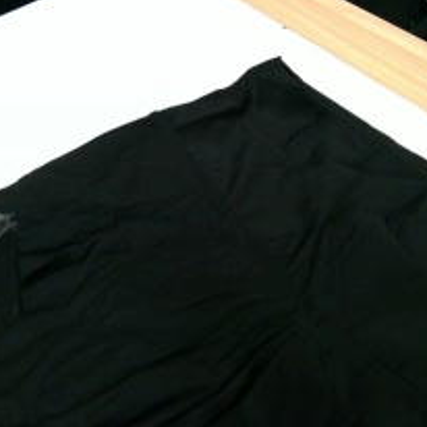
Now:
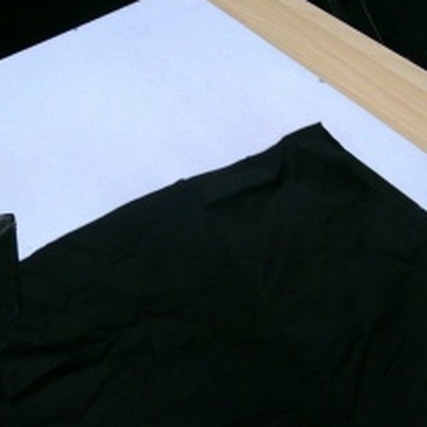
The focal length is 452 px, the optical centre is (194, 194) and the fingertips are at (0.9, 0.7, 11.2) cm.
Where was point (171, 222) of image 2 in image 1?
[145, 145]
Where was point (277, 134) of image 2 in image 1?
[242, 72]
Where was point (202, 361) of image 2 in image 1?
[174, 254]
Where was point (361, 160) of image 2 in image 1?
[316, 88]
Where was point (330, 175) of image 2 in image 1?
[289, 101]
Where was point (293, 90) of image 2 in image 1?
[257, 35]
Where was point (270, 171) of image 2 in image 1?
[235, 100]
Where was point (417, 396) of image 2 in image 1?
[363, 272]
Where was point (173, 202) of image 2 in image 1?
[147, 129]
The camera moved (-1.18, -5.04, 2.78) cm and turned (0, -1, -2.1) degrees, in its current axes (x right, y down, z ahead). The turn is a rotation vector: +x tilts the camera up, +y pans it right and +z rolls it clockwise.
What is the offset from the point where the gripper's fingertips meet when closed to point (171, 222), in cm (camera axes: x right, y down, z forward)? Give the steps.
Same point in image 1: (145, 145)
Lens distortion: small
With the camera's turn undone = (145, 145) rotated by (0, 1, 2.1) degrees = (155, 143)
Disparity in y = 143 − 222 = -79 px
Pixels from centre = 143 − 194 = -51 px
Depth = (focal length × move down − pixels from centre × move ahead) / disparity = (452 × (-5.04) − (-51) × 2.78) / (-79) = (-2278.08 − (-141.78)) / (-79) = -2136.3 / (-79) = 27.0 cm
Right of the camera = (x − centre x) × depth / focal length = (171 − 194) × 27.0 / 452 = -1.4 cm
Down from the camera = (y − centre y) × depth / focal length = (222 − 194) × 27.0 / 452 = 1.7 cm
From the fingertips = (right, down, depth) − fingertips = (-1.4, 1.7, 27.0) − (0.9, 0.7, 11.2) = (-2.3, 1.0, 15.8) cm
If I closed now, would that point be between the fingertips? no
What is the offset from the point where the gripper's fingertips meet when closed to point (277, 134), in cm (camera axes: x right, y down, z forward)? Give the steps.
Same point in image 1: (242, 72)
Lens distortion: small
With the camera's turn undone = (242, 72) rotated by (0, 1, 2.1) degrees = (254, 74)
Disparity in y = 74 − 134 = -60 px
Pixels from centre = 74 − 194 = -120 px
Depth = (focal length × move down − pixels from centre × move ahead) / disparity = (452 × (-5.04) − (-120) × 2.78) / (-60) = (-2278.08 − (-333.6)) / (-60) = -1944.48 / (-60) = 32.4 cm
Right of the camera = (x − centre x) × depth / focal length = (277 − 194) × 32.4 / 452 = 5.9 cm
Down from the camera = (y − centre y) × depth / focal length = (134 − 194) × 32.4 / 452 = -4.3 cm
From the fingertips = (right, down, depth) − fingertips = (5.9, -4.3, 32.4) − (0.9, 0.7, 11.2) = (5.0, -5.0, 21.2) cm
If I closed now, would that point be between the fingertips? no
